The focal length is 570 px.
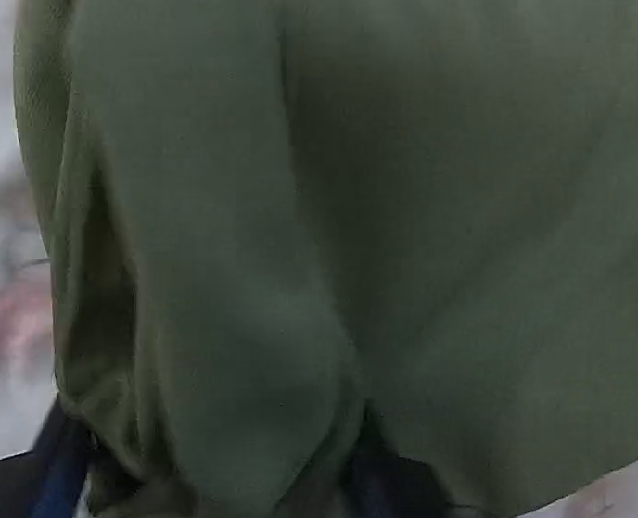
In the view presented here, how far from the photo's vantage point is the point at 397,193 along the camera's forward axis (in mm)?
126

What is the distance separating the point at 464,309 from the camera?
0.484 ft

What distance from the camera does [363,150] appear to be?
0.12 metres

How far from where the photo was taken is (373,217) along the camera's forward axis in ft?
0.41

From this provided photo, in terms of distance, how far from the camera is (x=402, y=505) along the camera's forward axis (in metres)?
0.09

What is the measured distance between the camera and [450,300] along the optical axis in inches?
5.66
